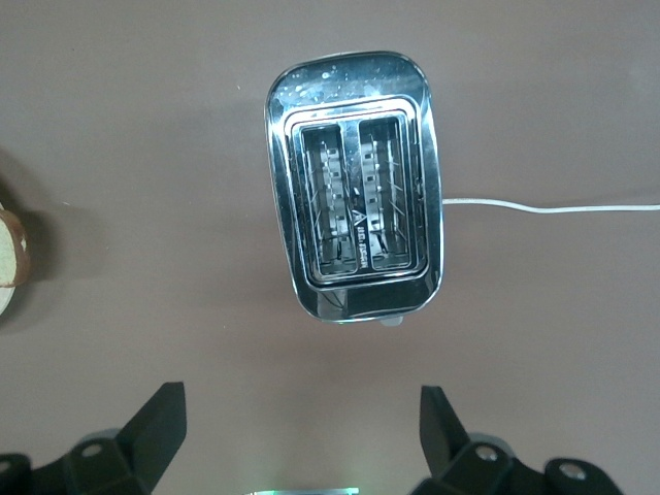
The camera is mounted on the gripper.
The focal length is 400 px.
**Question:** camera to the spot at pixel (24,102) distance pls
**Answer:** approx. 20.7 in

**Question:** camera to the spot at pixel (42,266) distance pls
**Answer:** approx. 22.9 in

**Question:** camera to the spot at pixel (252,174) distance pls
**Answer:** approx. 21.5 in

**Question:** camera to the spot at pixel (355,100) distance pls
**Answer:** approx. 13.7 in

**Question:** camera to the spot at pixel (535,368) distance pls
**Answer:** approx. 24.3 in

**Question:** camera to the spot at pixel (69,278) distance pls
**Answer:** approx. 23.1 in

